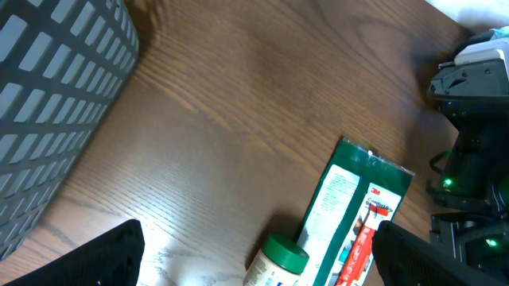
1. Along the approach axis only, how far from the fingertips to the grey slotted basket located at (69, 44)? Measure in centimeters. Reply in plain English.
Something like 13.0cm.
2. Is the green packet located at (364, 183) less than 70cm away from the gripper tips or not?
yep
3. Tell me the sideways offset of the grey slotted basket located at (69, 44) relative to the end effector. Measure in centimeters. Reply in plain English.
Just about 13.7cm to the left.
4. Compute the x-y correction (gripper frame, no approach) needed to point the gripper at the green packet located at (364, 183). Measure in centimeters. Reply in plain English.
It's 17.3cm to the right and 16.5cm down.
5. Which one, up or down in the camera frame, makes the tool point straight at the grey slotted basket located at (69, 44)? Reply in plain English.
Up, toward the grey slotted basket located at (69, 44).
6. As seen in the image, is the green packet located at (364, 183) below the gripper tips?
Nope.
